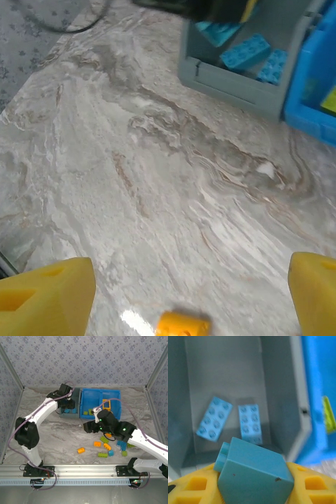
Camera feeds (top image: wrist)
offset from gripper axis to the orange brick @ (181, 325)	0.3 inches to the left, then 8.0 inches down
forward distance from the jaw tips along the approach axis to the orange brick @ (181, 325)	4.7 inches
